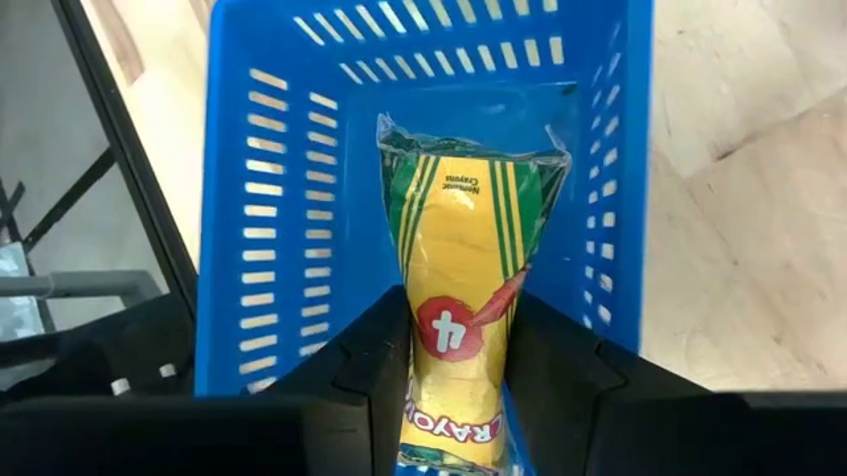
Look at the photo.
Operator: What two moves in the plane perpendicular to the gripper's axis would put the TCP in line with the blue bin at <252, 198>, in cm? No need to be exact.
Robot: 6 cm left, 2 cm up
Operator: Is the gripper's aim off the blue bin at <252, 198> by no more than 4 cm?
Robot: No
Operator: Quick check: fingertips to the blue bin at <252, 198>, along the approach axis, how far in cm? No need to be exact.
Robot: 3 cm
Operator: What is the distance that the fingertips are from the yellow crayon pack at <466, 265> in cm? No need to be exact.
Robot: 3 cm
